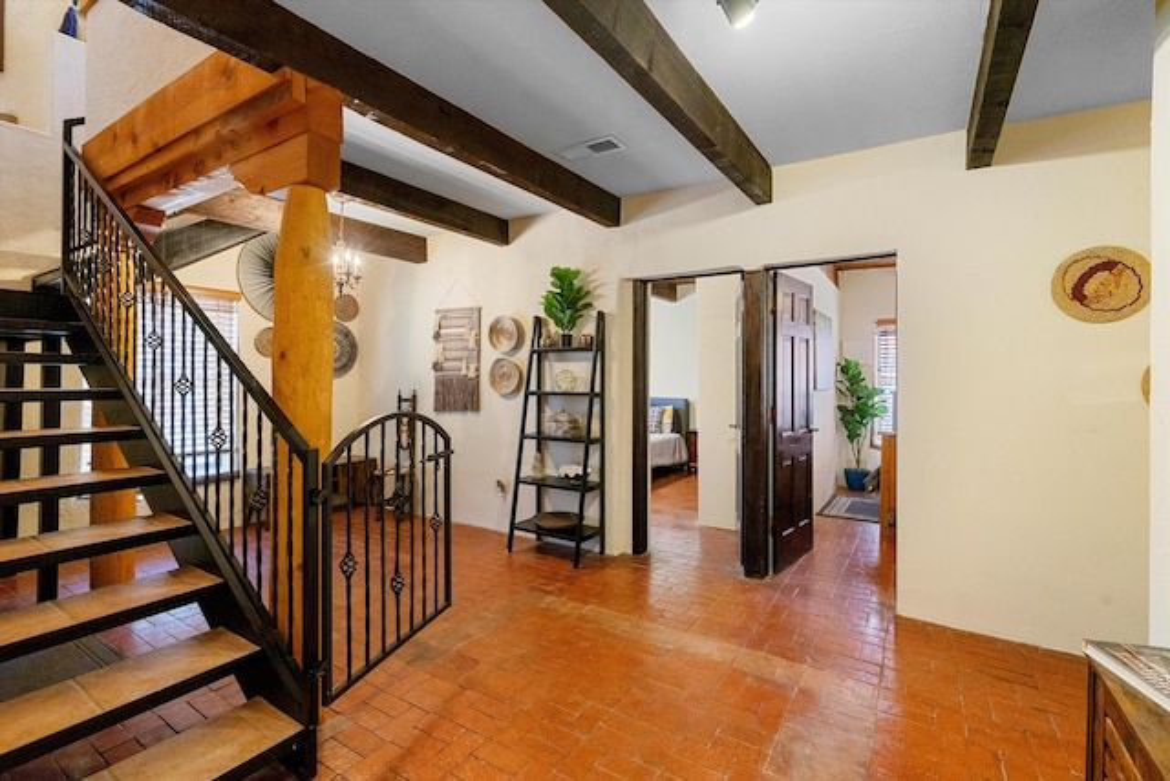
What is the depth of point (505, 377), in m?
4.71
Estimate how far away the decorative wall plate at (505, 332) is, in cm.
469.5
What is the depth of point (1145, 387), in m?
2.55
